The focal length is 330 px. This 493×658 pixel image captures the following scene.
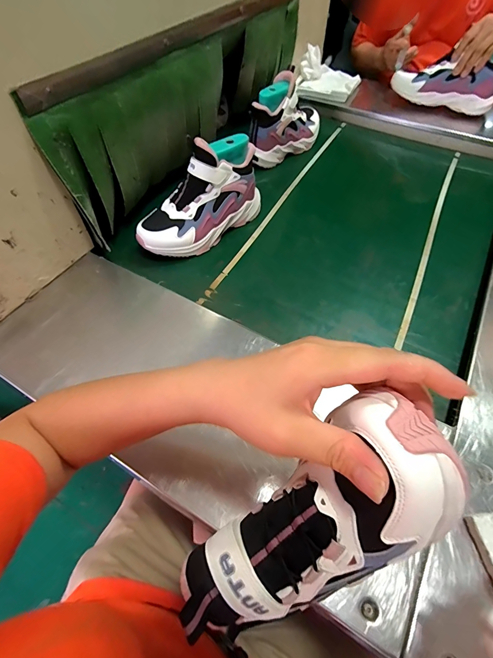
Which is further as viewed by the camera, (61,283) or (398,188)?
(398,188)

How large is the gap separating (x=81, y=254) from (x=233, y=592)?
1.774ft

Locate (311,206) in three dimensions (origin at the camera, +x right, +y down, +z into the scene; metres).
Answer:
(0.210, -0.397, 1.067)

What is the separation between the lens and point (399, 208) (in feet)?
3.24

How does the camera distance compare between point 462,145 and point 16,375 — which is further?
point 462,145

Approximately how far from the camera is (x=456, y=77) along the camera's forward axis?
822mm

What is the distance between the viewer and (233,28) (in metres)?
0.66

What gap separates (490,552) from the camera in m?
0.31

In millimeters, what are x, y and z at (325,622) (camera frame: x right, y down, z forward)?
(111, 416, 468)

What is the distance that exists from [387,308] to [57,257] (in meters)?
0.55

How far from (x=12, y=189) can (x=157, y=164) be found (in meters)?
0.29

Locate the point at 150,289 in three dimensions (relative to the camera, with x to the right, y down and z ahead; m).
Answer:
(-0.155, -0.063, 0.535)

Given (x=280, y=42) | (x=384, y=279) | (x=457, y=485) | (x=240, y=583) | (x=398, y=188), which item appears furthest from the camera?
(x=398, y=188)

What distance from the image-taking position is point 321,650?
1.479 feet

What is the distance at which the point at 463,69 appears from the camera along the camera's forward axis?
31.90 inches

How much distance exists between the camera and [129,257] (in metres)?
0.60

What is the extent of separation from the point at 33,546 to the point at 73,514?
117 millimetres

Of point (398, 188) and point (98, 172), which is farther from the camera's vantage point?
point (398, 188)

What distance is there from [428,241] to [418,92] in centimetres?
51.6

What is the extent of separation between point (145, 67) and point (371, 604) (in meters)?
0.75

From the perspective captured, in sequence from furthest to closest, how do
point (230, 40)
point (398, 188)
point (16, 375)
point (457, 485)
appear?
point (398, 188), point (230, 40), point (16, 375), point (457, 485)

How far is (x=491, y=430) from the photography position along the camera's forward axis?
395 millimetres

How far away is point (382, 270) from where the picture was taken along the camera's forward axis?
611 mm
